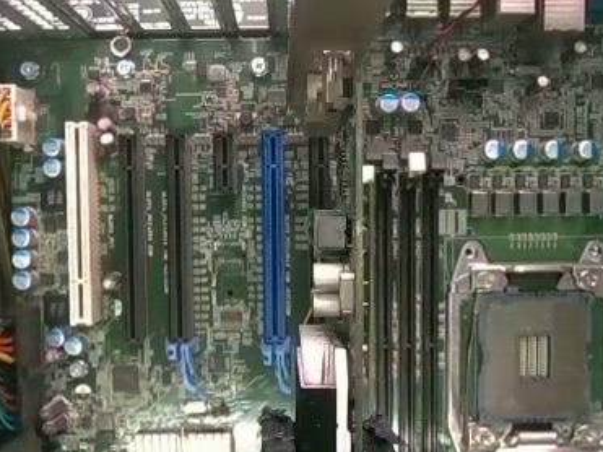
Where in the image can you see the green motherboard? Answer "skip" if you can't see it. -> (225, 314)
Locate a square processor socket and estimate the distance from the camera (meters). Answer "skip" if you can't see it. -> (533, 355), 0.286 m
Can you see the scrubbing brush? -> no
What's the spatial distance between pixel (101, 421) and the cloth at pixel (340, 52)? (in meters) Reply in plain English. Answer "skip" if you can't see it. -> skip
